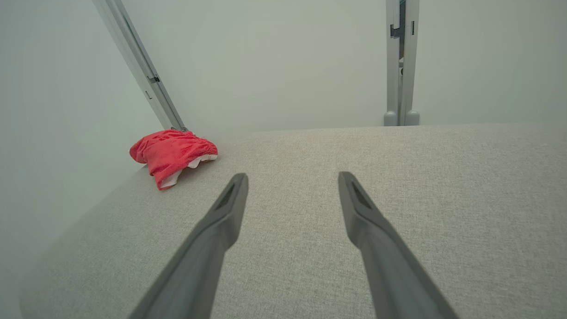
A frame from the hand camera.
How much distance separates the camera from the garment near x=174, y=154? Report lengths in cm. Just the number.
44.5
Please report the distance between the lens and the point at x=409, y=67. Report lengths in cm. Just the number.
68.5
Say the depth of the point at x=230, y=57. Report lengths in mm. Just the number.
874
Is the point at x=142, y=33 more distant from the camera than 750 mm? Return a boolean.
true
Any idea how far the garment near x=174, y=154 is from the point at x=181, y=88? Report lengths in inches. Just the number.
28.8
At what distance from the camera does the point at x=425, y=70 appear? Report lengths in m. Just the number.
0.670
